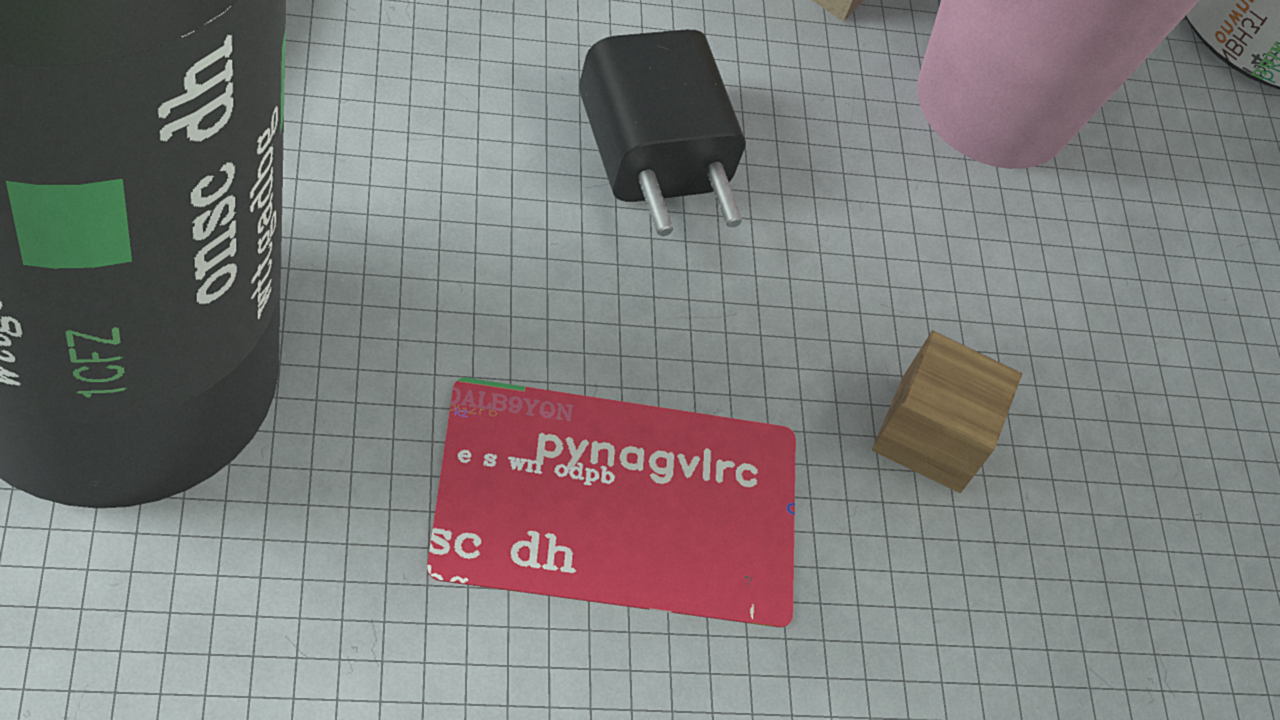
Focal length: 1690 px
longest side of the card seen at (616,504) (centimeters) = 8.6
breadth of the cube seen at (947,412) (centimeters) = 2.6
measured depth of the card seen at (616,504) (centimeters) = 40.1
